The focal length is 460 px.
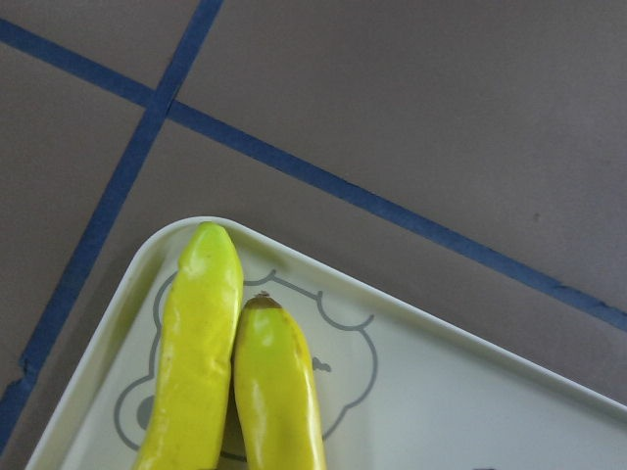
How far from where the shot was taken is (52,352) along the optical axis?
0.656 ft

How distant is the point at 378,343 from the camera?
0.751 ft

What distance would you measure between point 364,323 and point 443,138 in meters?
0.107

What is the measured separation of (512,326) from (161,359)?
0.589 ft

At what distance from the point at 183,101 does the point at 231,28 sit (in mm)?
44

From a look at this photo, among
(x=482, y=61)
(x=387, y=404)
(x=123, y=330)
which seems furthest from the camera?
(x=482, y=61)

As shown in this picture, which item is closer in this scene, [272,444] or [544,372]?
[272,444]

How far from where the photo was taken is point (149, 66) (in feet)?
0.713

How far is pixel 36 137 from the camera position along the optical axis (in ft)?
0.673

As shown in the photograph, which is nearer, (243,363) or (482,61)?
(243,363)

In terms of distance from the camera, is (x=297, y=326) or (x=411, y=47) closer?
(x=297, y=326)

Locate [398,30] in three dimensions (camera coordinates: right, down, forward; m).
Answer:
(0.045, -0.111, 0.244)

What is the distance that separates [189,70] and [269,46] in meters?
0.042

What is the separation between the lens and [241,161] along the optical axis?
0.731 ft

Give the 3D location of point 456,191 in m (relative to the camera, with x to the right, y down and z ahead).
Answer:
(0.076, -0.025, 0.244)

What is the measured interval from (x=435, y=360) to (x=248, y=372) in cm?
10.2

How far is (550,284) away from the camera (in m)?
0.252

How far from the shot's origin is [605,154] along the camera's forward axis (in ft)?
0.869

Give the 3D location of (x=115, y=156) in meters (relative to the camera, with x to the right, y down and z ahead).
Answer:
(-0.092, -0.038, 0.211)

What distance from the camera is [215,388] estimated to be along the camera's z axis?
0.595 ft

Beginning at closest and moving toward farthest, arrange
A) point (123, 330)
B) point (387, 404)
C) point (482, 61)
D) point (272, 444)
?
point (272, 444) → point (123, 330) → point (387, 404) → point (482, 61)

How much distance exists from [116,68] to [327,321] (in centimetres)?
15.8

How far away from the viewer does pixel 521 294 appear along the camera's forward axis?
248mm
